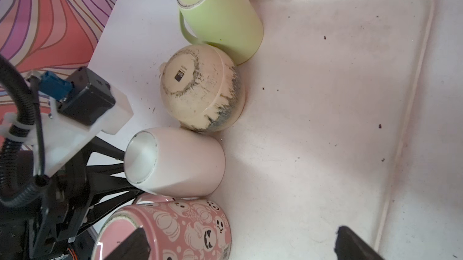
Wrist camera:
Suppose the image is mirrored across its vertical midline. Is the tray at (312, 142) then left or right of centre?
Left.
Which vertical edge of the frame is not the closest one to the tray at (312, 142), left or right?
Left.
